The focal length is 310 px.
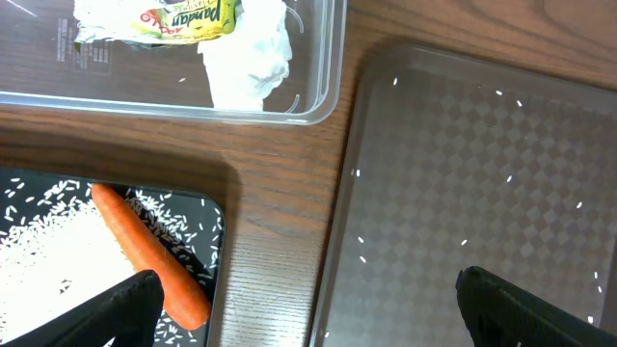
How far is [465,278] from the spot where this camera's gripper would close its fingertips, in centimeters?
4.7

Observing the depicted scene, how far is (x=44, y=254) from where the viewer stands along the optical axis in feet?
0.839

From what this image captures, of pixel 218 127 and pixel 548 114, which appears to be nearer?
pixel 218 127

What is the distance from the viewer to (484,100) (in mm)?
289

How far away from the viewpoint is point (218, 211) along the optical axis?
270 mm

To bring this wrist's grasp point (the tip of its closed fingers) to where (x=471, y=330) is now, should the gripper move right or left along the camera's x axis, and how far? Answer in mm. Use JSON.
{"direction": "right", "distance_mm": 46}

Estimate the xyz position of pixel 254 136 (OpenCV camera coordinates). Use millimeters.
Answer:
(-50, -33, 274)

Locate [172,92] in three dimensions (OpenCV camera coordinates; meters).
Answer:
(-0.118, -0.069, 0.265)

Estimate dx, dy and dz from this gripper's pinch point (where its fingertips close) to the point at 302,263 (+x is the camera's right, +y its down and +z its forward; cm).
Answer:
(-0.7, 4.7, 18.6)

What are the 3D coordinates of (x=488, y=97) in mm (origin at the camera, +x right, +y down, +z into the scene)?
(165, -71, 290)

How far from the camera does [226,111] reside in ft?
0.884

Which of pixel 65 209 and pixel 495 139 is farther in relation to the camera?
pixel 495 139

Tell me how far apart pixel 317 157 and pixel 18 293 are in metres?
0.272

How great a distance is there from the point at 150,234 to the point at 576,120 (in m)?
0.400

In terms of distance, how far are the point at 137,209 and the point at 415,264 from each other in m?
0.250

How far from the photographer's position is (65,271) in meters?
0.257

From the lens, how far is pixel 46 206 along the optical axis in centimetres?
25.5

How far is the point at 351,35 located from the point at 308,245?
192 mm

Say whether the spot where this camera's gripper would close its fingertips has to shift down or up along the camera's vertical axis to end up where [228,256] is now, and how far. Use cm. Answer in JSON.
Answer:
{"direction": "down", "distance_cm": 3.9}

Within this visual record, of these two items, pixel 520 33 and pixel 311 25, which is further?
pixel 520 33

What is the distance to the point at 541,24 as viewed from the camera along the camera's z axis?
29.6cm

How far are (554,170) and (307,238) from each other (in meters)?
0.246

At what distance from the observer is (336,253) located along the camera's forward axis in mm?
280

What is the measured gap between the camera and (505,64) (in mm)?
294

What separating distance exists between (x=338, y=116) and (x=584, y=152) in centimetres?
24.3
